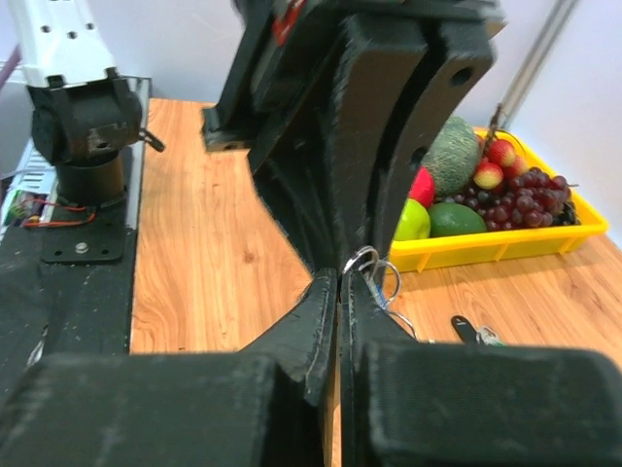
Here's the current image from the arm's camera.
sensor-to-surface at (287, 270) distance - 471 millimeters.
camera depth of the surface at (174, 103) - 679 millimeters.
depth reading for the surface at (438, 98) - 125 millimeters.
measured depth of the surface at (156, 336) - 386 millimeters.
measured depth of the surface at (587, 271) - 577 millimeters.
Distance (the surface at (174, 103), the surface at (173, 250)) - 320 millimeters.
farther from camera (the surface at (173, 250) vs the surface at (604, 197)) - The surface at (604, 197).
